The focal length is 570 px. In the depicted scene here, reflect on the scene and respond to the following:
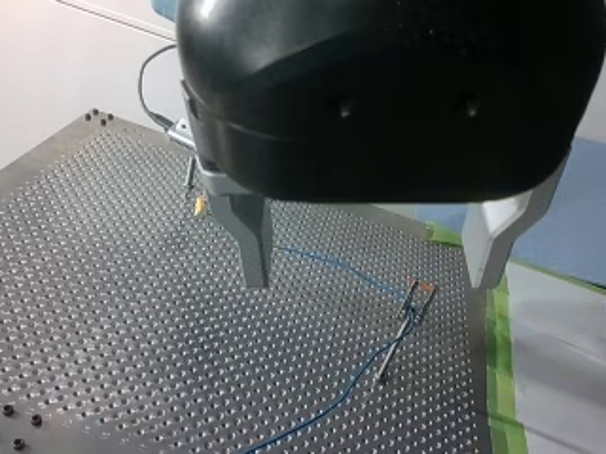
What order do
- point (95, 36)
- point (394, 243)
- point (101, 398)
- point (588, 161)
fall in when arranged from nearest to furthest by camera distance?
point (101, 398) → point (394, 243) → point (588, 161) → point (95, 36)

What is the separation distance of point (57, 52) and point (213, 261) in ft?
3.472

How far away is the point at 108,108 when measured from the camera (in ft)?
5.507

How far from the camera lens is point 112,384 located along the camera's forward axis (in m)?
0.642

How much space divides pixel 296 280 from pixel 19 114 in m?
1.263

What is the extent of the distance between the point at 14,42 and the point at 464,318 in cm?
142.2

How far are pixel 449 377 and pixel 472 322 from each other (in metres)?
0.150

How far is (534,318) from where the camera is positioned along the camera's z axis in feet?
3.211

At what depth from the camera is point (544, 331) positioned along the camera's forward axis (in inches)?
37.63

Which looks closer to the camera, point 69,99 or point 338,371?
point 338,371

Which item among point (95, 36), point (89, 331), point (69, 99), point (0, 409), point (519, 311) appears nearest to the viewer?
point (0, 409)

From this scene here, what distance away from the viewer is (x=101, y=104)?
5.498 feet

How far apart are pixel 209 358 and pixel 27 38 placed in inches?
50.79

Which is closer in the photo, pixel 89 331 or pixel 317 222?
pixel 89 331

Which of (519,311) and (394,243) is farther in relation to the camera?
(394,243)

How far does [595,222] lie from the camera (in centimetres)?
126.0

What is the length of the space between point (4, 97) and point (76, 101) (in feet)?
0.738

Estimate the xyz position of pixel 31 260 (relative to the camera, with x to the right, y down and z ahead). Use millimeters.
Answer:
(-354, 44, 770)

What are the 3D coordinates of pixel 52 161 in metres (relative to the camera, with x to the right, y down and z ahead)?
(-0.411, -0.107, 0.970)

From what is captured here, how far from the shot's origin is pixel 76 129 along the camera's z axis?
1.077 m

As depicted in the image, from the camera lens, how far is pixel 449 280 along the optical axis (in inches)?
39.29

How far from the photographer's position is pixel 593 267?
116.2 centimetres

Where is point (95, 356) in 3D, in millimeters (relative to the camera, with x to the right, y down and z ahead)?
(-237, 149, 669)
